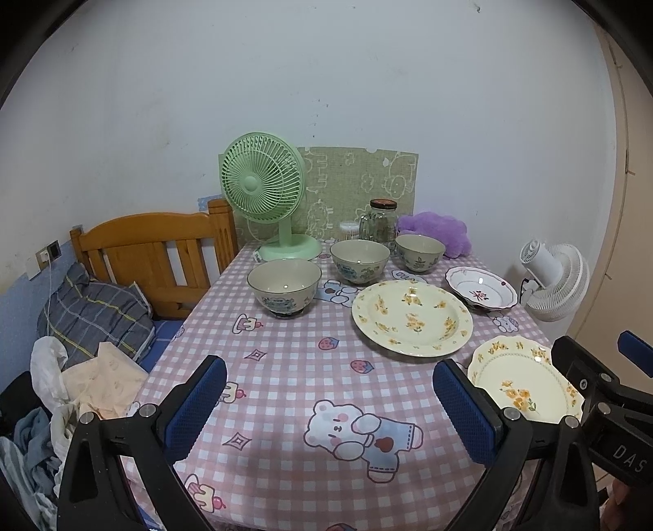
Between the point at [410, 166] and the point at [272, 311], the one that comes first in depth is the point at [272, 311].
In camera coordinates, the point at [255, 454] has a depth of 219 mm.
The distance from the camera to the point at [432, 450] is 218 mm.
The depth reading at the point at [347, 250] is 551 mm.
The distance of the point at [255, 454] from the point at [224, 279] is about 414 mm.
